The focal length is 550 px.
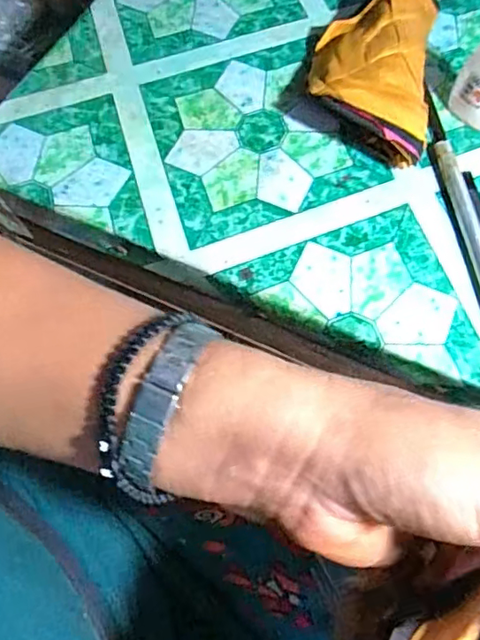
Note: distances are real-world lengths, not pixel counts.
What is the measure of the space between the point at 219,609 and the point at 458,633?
18.3cm

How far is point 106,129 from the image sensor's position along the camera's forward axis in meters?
0.410

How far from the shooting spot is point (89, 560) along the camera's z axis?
0.317 meters

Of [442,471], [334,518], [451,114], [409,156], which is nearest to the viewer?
[442,471]

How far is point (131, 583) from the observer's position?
0.324 meters

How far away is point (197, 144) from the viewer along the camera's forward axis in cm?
40.5

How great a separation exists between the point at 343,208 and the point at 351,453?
253 mm

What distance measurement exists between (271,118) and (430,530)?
33.6 centimetres

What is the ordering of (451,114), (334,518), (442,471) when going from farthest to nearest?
(451,114)
(334,518)
(442,471)

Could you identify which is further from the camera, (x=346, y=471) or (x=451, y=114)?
(x=451, y=114)

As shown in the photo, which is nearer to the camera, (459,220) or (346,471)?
(346,471)

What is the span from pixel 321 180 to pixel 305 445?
0.267 metres

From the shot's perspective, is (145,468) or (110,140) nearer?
(145,468)

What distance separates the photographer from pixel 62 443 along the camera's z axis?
20.3 centimetres

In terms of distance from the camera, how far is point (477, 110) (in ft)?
1.297

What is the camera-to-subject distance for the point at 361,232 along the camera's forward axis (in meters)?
0.378

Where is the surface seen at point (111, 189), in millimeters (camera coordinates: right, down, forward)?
(-92, -94, 391)

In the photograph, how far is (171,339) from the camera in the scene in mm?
190

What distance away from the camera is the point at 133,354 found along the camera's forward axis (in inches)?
7.29

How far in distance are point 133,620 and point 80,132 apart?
0.326m

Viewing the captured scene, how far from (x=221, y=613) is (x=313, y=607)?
0.057 metres

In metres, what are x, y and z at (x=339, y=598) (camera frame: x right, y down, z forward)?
(0.062, 0.172, 0.354)

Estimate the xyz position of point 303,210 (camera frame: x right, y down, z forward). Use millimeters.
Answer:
(46, -78, 387)
